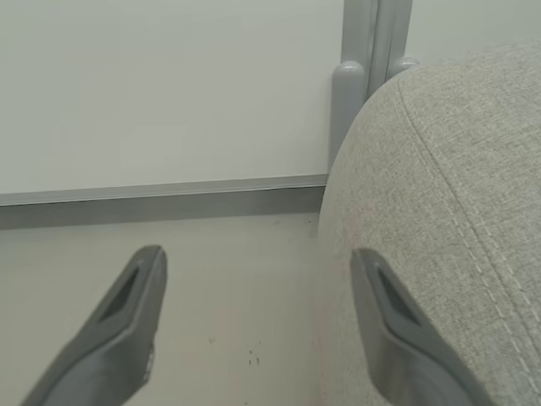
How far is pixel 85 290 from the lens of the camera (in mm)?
589

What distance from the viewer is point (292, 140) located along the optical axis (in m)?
0.62

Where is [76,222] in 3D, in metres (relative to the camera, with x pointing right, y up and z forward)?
(-0.302, -0.031, 0.707)

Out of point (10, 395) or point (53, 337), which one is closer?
point (10, 395)

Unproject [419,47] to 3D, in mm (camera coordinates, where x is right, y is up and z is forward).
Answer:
(175, 182, 562)

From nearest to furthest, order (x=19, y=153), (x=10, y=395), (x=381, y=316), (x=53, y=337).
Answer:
(x=381, y=316)
(x=10, y=395)
(x=53, y=337)
(x=19, y=153)

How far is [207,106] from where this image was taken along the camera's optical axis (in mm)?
588

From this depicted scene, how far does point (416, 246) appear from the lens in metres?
0.20

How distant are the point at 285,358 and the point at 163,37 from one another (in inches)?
15.30

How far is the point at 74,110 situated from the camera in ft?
1.90

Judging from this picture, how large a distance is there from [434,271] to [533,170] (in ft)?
0.18

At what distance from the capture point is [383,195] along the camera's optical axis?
235 millimetres

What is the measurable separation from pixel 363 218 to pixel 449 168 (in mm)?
54

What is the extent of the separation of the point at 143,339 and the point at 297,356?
0.44 metres

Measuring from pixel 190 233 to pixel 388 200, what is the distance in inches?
18.94

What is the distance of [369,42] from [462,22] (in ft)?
0.34

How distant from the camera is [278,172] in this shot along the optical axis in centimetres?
65.4

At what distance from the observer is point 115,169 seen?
633mm

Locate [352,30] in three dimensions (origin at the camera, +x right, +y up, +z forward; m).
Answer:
(0.094, 0.197, 0.546)

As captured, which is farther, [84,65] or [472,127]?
[84,65]

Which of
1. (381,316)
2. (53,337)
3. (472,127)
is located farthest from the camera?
(53,337)

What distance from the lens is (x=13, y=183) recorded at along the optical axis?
635mm

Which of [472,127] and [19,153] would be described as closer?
[472,127]
